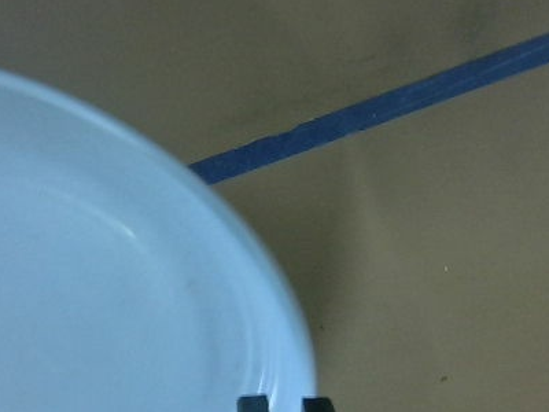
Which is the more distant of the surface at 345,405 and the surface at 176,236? the surface at 345,405
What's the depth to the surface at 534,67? roughly 9.0 inches
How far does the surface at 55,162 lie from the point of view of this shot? roughly 7.8 inches
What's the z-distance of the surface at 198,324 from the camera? roughly 8.5 inches
